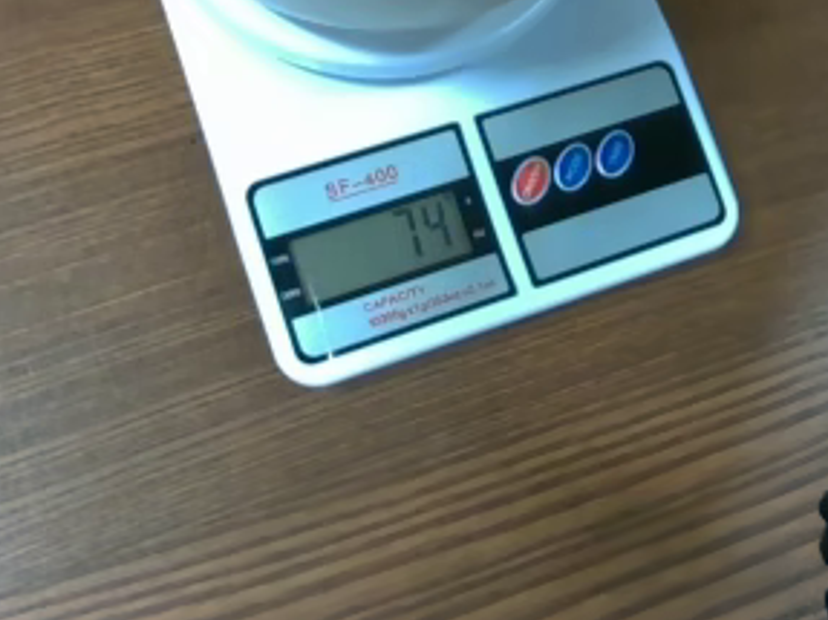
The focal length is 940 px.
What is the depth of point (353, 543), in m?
0.272
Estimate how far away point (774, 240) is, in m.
0.313
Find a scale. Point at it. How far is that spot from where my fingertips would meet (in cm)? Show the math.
Where the fingertips would meet: pixel (408, 535), depth ≈ 9.5 cm
Scale: pixel (468, 171), depth ≈ 28.6 cm
Ahead = object depth - fingertip depth = 28.6 - 9.5 = 19.1 cm
Right of the fingertips ≈ 1.7 cm
Down from the fingertips ≈ -4.4 cm
Total distance = √(ahead² + right² + down²) = √(19.1² + 1.7² + (-4.4)²) = 19.7 cm
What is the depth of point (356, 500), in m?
0.275
